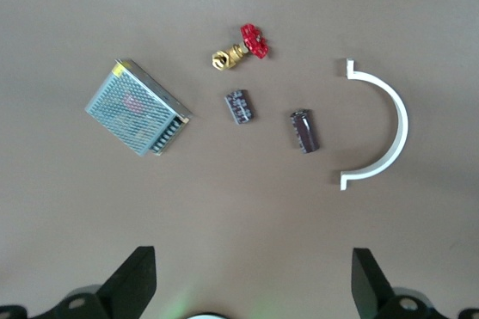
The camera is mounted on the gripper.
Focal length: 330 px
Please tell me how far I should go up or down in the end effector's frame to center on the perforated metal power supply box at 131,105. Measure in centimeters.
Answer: It's 8.4 cm up in the gripper's frame.
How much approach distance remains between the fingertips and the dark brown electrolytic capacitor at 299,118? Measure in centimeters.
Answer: About 33.8 cm along the axis.
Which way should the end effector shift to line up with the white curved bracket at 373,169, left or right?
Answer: right
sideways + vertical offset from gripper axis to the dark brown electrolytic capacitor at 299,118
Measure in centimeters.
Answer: You'd move 4.7 cm right and 6.4 cm up.
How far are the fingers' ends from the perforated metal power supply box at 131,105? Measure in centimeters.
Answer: I estimate 41.5 cm.
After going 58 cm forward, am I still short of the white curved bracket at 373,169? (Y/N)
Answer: N
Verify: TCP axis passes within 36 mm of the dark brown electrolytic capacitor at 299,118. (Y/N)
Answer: N
